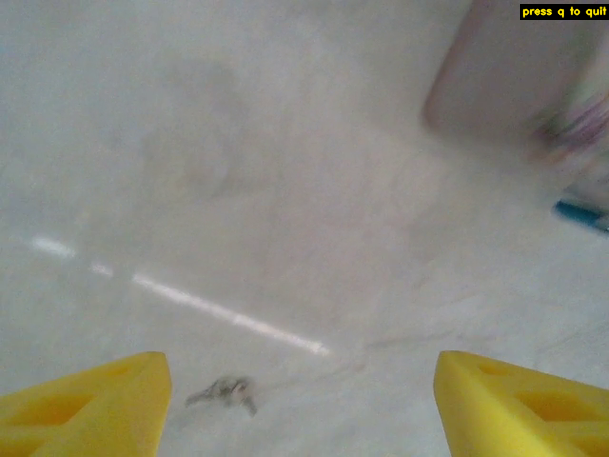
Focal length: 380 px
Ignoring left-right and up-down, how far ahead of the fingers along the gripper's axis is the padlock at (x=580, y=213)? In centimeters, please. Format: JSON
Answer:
{"value_cm": 13.3}
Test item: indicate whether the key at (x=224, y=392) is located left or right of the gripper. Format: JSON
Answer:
{"value": "left"}
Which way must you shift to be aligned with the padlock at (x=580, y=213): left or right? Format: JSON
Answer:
{"value": "right"}
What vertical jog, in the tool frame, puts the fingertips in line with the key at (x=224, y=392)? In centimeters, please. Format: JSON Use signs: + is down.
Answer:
{"down_cm": 12.2}
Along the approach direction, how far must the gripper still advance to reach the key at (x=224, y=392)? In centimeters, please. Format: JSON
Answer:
{"value_cm": 9.8}
